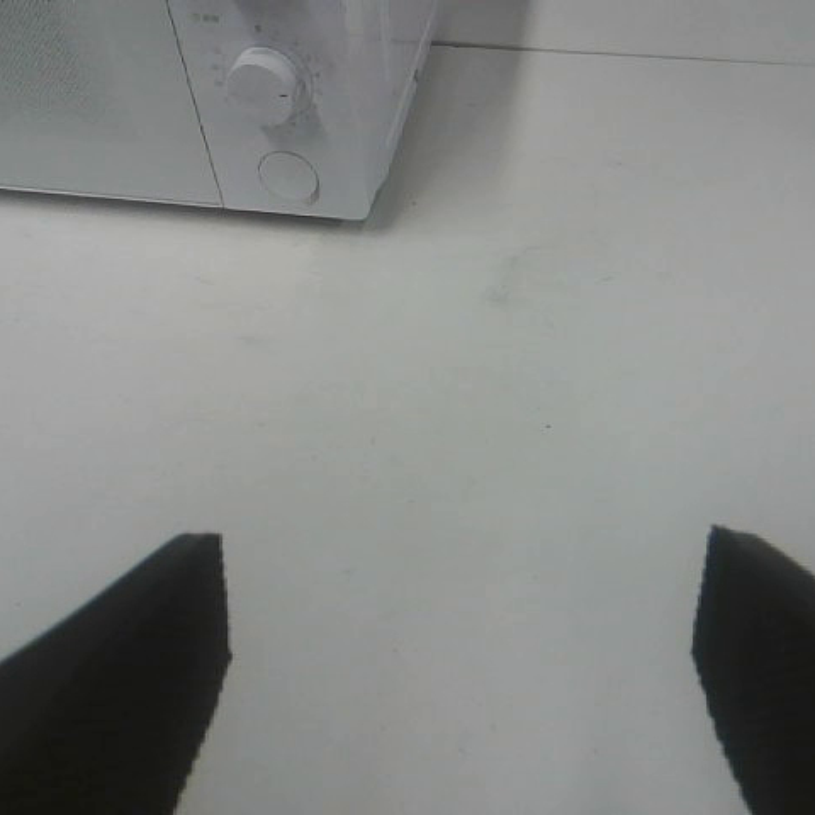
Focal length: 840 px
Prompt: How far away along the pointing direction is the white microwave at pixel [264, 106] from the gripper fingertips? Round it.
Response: 37cm

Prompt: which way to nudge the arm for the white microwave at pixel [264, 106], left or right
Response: left

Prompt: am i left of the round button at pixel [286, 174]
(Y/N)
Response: N

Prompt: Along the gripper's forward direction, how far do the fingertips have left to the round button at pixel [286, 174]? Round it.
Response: 42cm

